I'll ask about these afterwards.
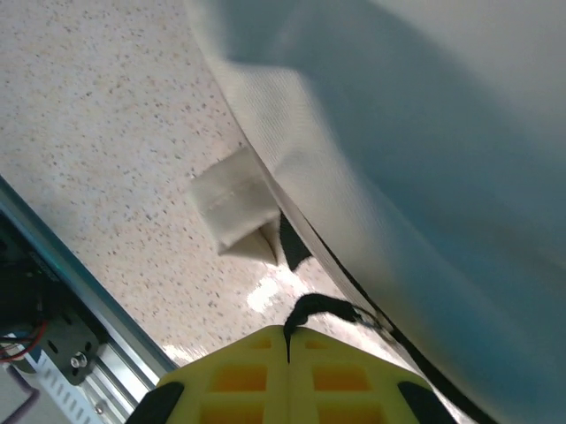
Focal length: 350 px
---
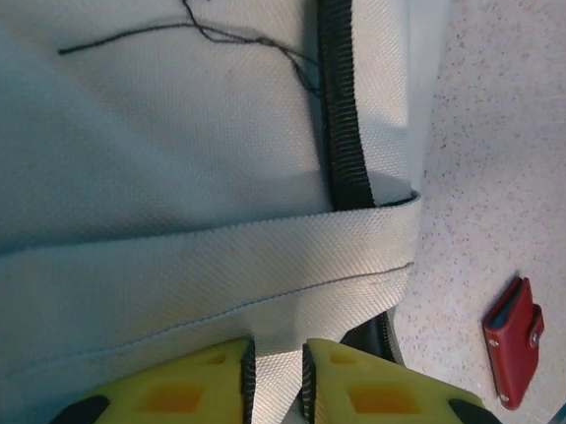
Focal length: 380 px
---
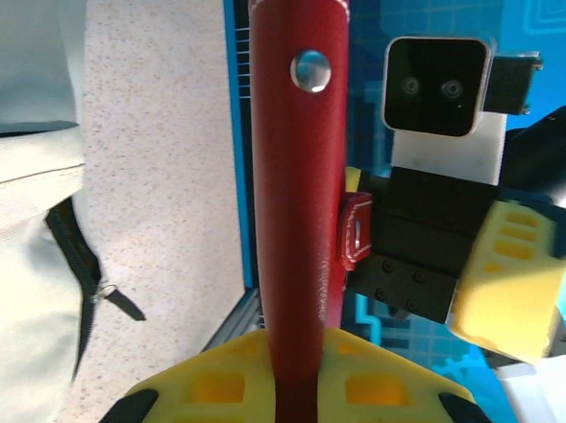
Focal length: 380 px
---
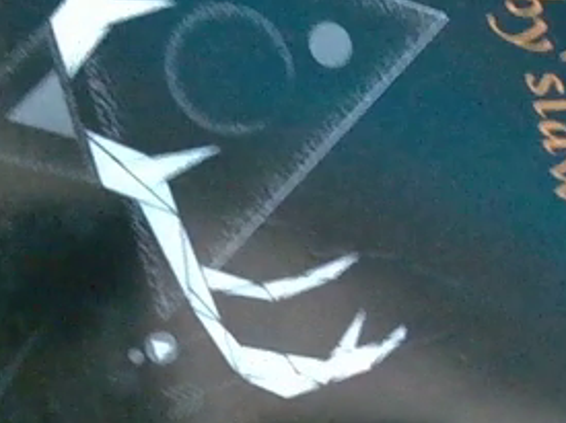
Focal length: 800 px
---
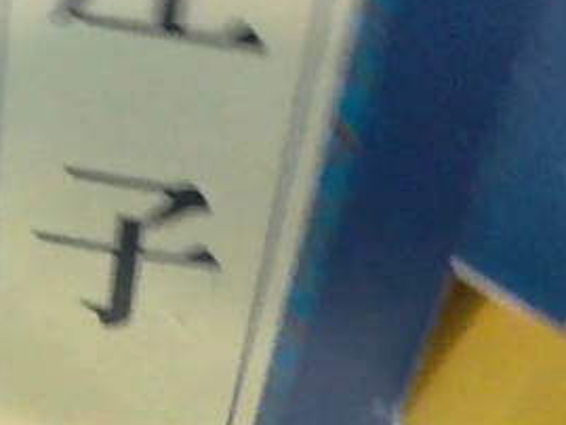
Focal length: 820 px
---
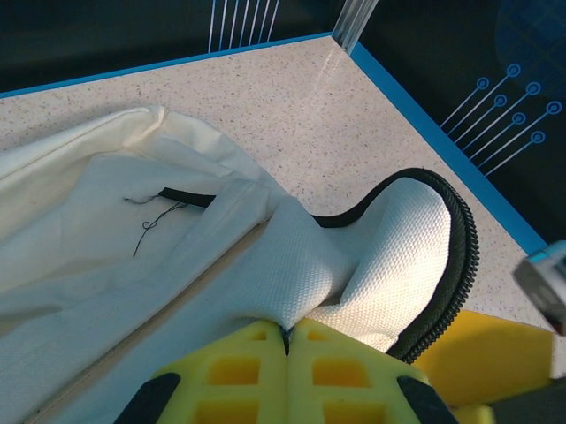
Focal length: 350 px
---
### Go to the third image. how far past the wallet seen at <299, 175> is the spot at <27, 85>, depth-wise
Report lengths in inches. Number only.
3.9

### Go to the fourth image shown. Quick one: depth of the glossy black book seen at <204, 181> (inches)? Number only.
4.1

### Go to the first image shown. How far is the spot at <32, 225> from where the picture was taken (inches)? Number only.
13.4

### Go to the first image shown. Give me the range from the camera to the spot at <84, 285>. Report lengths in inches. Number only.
12.6

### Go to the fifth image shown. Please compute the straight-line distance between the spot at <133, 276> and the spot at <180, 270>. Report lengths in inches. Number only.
0.2

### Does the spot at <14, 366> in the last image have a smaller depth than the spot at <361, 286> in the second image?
no

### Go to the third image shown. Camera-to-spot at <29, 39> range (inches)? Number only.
6.6

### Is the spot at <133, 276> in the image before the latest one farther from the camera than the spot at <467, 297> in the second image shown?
no

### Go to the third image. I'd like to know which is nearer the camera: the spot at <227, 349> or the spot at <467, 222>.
spot at <227, 349>

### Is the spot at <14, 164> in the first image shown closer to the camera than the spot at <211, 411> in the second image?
no

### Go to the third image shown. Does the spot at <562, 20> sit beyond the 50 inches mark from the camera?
no

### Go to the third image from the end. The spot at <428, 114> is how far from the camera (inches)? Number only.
4.5

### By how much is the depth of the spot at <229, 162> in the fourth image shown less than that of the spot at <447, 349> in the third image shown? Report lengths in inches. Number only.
21.9

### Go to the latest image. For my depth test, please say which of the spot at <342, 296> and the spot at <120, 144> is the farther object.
spot at <120, 144>

